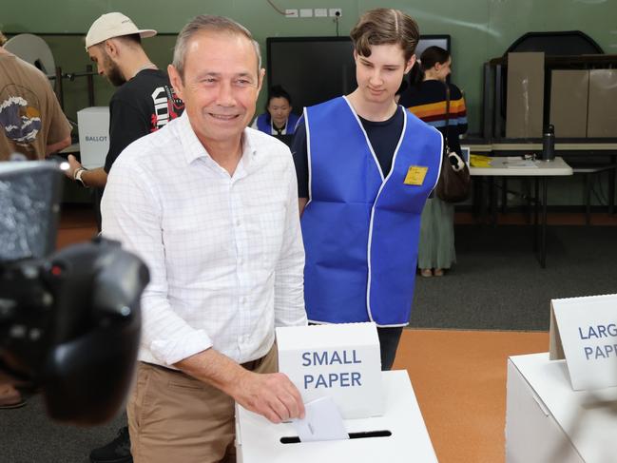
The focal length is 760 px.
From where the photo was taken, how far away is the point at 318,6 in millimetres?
7293

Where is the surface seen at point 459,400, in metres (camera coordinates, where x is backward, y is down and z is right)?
(-3.19, 0.71, 0.64)

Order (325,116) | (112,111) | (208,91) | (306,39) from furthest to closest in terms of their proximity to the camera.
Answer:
(306,39), (112,111), (325,116), (208,91)

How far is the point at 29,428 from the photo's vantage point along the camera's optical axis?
10.0 ft

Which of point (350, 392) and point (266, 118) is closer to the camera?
point (350, 392)

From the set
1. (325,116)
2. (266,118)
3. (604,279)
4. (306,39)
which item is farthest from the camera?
(306,39)

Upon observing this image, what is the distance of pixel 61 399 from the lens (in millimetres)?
369

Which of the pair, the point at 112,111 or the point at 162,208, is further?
the point at 112,111

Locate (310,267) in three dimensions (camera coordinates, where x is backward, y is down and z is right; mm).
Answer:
(-2082, 99, 5)

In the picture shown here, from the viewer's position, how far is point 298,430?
54.0 inches

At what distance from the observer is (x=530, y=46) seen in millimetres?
7160

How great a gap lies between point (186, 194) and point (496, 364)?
2562mm

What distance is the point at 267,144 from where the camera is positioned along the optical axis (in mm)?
1574

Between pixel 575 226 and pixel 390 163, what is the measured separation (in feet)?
16.9

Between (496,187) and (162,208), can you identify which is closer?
(162,208)

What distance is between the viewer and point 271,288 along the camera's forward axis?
1574mm

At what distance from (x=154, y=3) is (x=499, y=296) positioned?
463 centimetres

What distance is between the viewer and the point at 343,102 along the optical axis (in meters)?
2.03

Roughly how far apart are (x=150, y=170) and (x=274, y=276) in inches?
14.7

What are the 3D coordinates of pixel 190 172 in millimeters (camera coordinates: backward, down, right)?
(-1420, -110, -220)

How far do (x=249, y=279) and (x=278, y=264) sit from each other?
226mm

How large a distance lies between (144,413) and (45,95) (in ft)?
6.11

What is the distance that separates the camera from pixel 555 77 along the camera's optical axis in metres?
6.61
